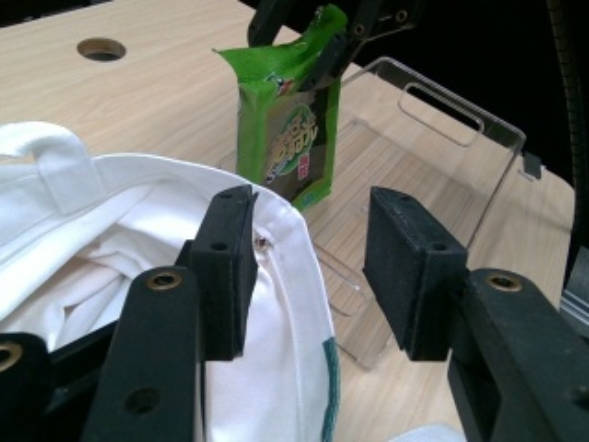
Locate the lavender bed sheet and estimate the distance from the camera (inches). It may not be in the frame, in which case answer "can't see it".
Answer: can't see it
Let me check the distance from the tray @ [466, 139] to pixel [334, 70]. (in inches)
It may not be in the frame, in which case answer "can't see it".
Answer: 12.6
